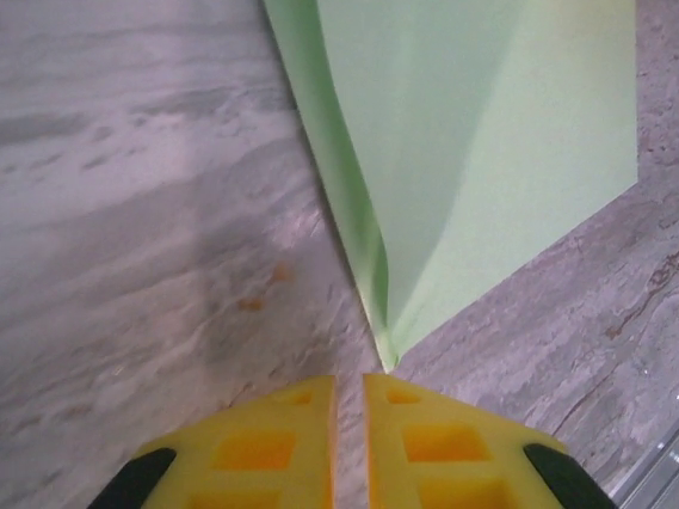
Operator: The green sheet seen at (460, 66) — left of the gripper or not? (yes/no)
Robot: No.
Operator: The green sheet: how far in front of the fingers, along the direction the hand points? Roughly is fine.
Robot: Looking down the gripper's axis, the fingertips are behind the green sheet by 0.03 m.
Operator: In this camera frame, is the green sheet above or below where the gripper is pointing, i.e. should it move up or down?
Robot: For the fingers to point right at the green sheet, the wrist-cam view says move up.
